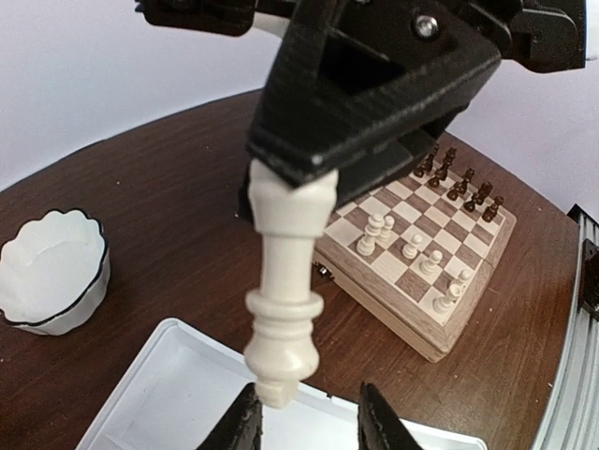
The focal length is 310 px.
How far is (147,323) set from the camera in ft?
0.834

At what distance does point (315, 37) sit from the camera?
64 millimetres

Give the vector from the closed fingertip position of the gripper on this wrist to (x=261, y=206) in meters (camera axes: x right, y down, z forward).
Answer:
(-0.010, -0.058, -0.033)

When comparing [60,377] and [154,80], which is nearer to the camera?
[60,377]

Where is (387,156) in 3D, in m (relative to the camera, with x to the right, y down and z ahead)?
(0.026, -0.025, 0.097)

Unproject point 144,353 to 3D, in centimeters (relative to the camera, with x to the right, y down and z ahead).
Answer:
(-11.9, 8.7, 19.9)

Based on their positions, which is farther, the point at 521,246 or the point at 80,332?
the point at 521,246

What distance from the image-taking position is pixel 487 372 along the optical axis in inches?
10.40

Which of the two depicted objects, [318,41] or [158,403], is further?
[158,403]

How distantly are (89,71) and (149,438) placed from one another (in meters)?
0.506

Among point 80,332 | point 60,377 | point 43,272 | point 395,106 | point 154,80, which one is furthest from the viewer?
point 154,80

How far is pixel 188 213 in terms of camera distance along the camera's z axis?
35.2 centimetres

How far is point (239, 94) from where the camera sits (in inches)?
23.33

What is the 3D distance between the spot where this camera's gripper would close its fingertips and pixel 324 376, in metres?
0.171

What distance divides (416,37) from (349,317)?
25.6cm

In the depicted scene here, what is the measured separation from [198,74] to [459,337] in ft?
1.986

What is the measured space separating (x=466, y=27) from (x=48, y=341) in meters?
0.364

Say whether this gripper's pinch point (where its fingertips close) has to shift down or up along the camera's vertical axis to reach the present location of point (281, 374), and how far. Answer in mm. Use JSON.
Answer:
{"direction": "up", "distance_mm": 24}

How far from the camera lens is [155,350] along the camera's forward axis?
0.674 ft

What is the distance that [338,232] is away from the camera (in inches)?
13.05

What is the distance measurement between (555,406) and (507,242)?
24.7 centimetres

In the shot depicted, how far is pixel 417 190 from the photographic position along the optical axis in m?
0.407

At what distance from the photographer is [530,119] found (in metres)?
0.515

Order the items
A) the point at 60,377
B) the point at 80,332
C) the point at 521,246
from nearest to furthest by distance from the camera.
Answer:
1. the point at 60,377
2. the point at 80,332
3. the point at 521,246

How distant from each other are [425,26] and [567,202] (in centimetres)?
71.9

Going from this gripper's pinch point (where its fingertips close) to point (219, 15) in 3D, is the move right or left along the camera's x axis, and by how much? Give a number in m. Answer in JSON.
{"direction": "left", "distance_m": 0.038}

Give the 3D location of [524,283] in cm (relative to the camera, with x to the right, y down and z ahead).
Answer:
(29.4, 6.6, 35.5)
